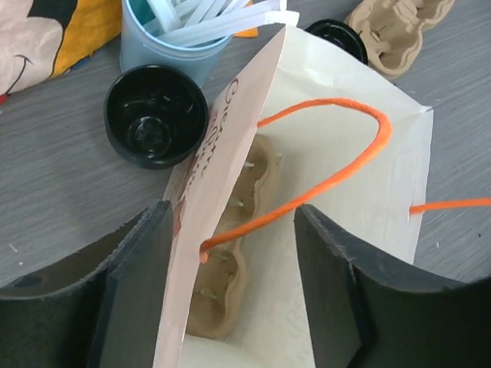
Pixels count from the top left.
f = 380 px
Question: how far ahead along the gripper direction is the blue cup
I need it in inches. Roughly is fine. Leave out the unit.
Answer: 8

Question: left or right of the gripper, the blue cup?
Answer: left

Question: Do you need to move left to be aligned with the paper bag at x=264, y=355? Write 1 for yes and 0 for no.
Answer: 0

